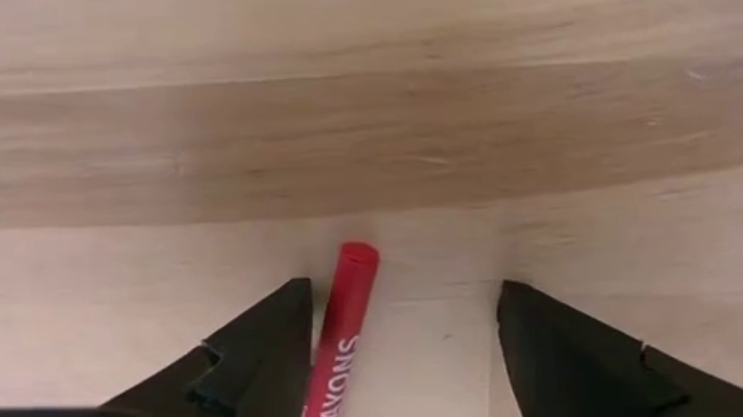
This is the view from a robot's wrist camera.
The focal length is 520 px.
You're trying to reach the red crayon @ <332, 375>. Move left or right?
Left
